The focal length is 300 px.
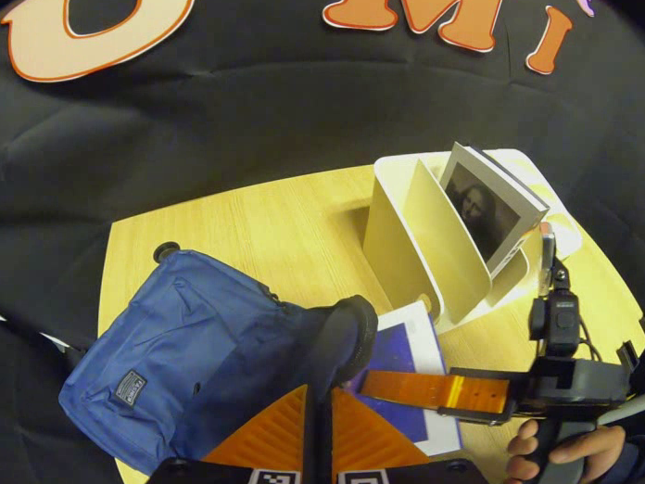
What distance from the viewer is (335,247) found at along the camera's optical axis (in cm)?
53.7

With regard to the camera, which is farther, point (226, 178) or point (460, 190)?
point (226, 178)

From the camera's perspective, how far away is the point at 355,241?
547 millimetres

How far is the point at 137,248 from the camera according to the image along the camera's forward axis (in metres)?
0.51

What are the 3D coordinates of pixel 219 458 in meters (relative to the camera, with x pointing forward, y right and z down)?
(0.066, -0.032, 0.077)

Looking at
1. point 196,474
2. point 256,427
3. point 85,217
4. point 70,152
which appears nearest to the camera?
point 196,474

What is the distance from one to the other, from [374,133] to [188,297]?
0.50 m

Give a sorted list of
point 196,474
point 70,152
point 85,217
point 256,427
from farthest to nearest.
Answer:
point 85,217 → point 70,152 → point 256,427 → point 196,474

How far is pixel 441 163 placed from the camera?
0.45 meters

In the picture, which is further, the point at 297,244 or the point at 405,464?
the point at 297,244

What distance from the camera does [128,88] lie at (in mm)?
308

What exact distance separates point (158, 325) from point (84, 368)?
12.2cm

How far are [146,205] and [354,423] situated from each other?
614 millimetres

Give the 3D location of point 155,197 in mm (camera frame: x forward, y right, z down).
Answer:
(536, -340, -113)

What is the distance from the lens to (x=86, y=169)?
390mm

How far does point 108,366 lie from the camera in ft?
0.83

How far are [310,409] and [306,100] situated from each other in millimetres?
499

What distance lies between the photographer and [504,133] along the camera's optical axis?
2.138 ft

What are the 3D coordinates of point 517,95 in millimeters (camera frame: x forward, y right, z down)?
(526, 478, -423)

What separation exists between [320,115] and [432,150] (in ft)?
1.04

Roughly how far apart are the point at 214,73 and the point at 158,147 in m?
0.18

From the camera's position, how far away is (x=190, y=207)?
23.26 inches

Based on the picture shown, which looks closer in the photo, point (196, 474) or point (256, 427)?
point (196, 474)
